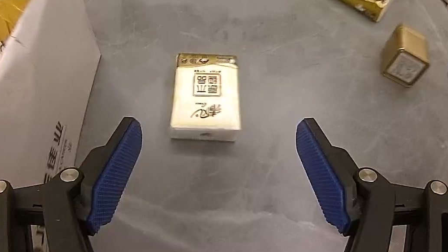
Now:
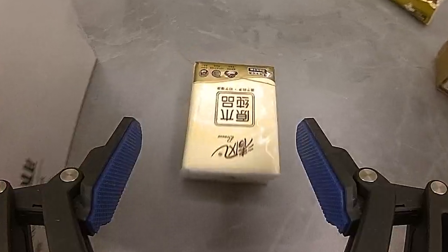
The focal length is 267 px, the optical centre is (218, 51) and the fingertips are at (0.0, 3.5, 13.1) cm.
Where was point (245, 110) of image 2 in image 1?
[214, 85]
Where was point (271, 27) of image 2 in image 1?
[237, 28]
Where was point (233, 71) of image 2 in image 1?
[205, 59]
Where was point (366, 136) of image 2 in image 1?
[313, 111]
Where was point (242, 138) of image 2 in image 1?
[212, 104]
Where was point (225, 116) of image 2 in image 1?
[200, 90]
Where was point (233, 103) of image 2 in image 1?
[205, 81]
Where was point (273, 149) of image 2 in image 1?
[236, 112]
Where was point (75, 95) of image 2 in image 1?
[86, 83]
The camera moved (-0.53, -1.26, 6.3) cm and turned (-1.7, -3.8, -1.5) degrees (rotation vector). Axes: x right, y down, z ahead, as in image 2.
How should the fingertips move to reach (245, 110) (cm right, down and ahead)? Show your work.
Match in image 1: (214, 85)
Lens distortion: small
Without the rotation = (214, 85) rotated by (1.7, 3.8, 1.5) degrees = (231, 77)
Shift in y = 77 − 110 = -33 px
Pixels from centre = 77 − 51 = 26 px
Depth = (focal length × move down − pixels from centre × move ahead) / shift = (267 × (-1.26) − 26 × 6.3) / (-33) = (-336.42 − 163.8) / (-33) = -500.22 / (-33) = 15.2 cm
Right of the camera = (x − centre x) × depth / focal length = (245 − 218) × 15.2 / 267 = 1.5 cm
Down from the camera = (y − centre y) × depth / focal length = (110 − 51) × 15.2 / 267 = 3.4 cm
Offset = (right, down, depth) − fingertips = (1.5, 3.4, 15.2) − (0.0, 3.5, 13.1) = (1.5, -0.1, 2.1) cm
Between the fingers? no
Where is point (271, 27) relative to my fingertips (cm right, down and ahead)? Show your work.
Match in image 1: (237, 28)
Lens distortion: too large to triangulate
Estimated depth ≈ 23.3 cm
Right of the camera = (x − centre x) × depth / focal length = (271 − 218) × 23.3 / 267 = 4.6 cm
Down from the camera = (y − centre y) × depth / focal length = (27 − 51) × 23.3 / 267 = -2.1 cm
Offset = (right, down, depth) − fingertips = (4.6, -2.1, 23.3) − (0.0, 3.5, 13.1) = (4.6, -5.6, 10.2) cm
Between the fingers? no
